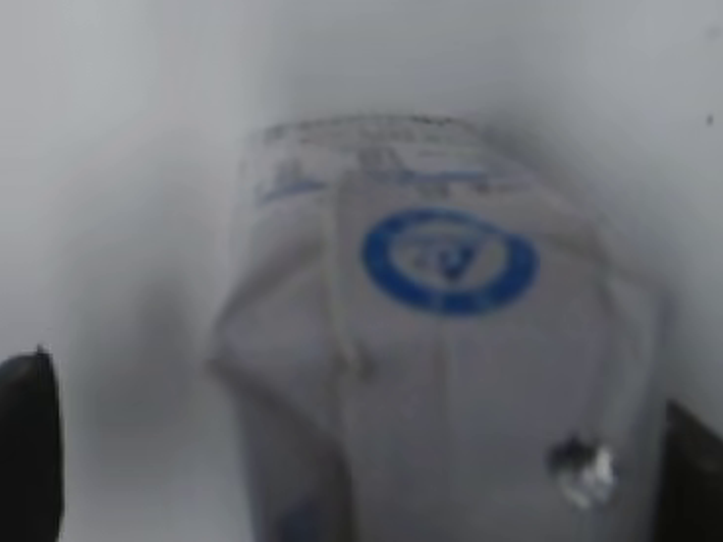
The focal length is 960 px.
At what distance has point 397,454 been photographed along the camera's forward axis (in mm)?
80

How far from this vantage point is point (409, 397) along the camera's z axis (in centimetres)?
8.1

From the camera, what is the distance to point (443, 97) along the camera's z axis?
0.478ft

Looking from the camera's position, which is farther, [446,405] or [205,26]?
[205,26]

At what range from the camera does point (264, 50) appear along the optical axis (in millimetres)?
141

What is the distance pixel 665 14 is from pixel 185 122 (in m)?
0.074

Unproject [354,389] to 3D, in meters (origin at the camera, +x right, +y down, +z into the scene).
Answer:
(-0.001, 0.010, 0.080)

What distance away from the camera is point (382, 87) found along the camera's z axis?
0.473ft

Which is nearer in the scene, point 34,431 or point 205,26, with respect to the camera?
point 34,431

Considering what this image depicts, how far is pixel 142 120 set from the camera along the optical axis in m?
0.142

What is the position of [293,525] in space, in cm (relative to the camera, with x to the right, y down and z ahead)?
(-0.6, 2.1, 8.3)

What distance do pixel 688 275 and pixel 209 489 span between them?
0.269 feet

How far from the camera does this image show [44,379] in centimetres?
11.2

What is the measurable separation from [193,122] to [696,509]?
0.283 ft

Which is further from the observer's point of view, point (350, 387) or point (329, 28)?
point (329, 28)

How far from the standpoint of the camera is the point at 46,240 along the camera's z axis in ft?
0.474

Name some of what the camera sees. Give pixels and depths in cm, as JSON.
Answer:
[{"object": "milk", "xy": [437, 381], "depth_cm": 8.1}]
